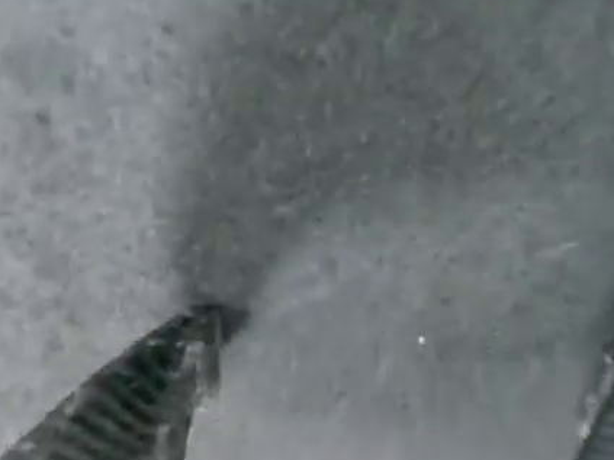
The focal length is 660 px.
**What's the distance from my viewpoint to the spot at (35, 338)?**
I'd estimate 123 millimetres.

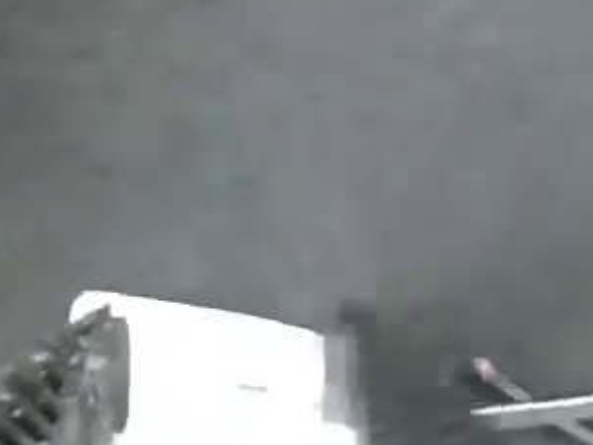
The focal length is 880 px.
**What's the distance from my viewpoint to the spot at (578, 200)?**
I'd estimate 176 millimetres.

